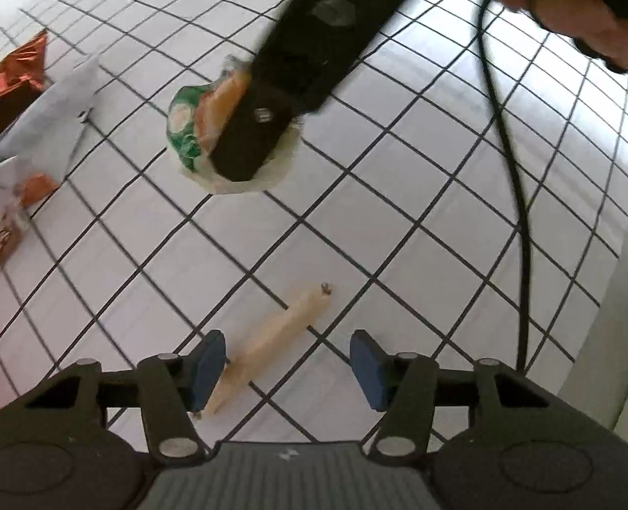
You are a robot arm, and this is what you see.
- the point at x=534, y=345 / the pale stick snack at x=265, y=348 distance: 0.139 m.
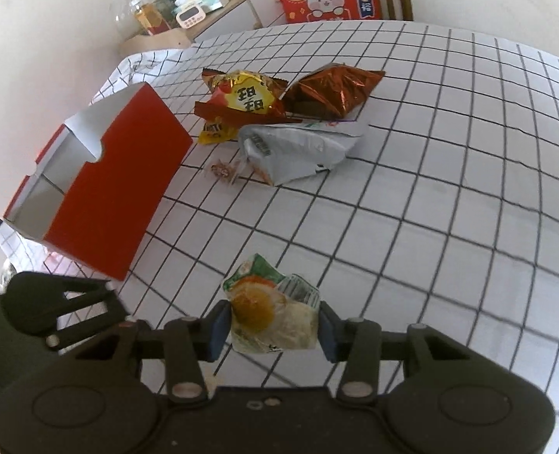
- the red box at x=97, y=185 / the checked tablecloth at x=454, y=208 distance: 0.322 m.
